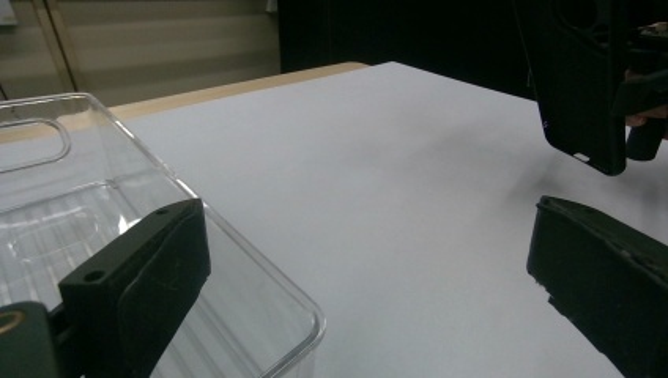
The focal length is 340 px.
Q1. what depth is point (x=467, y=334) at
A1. 18.8 cm

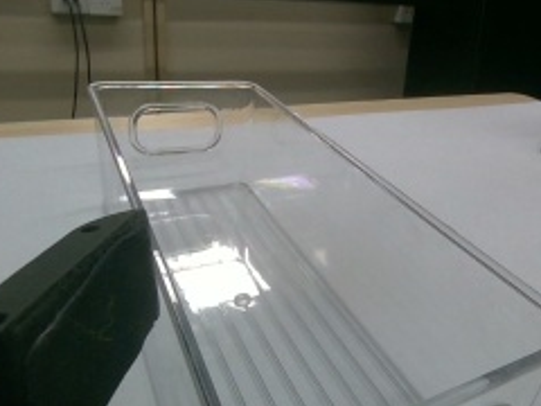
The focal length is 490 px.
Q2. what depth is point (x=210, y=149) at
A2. 33.2 cm

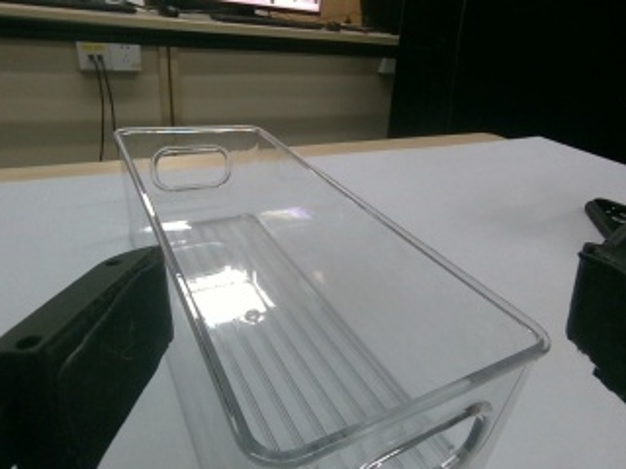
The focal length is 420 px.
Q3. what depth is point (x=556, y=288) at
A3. 29.5 cm

